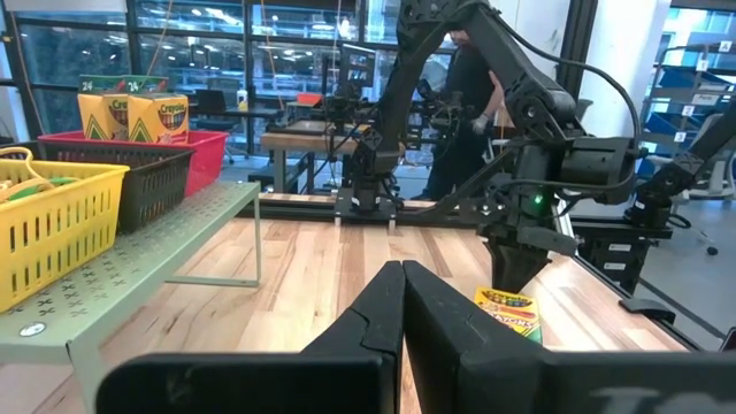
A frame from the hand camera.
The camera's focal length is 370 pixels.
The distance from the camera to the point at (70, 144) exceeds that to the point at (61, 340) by 184 millimetres.
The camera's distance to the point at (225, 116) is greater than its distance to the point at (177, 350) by 3237 millimetres.
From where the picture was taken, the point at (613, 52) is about 3307 millimetres away.
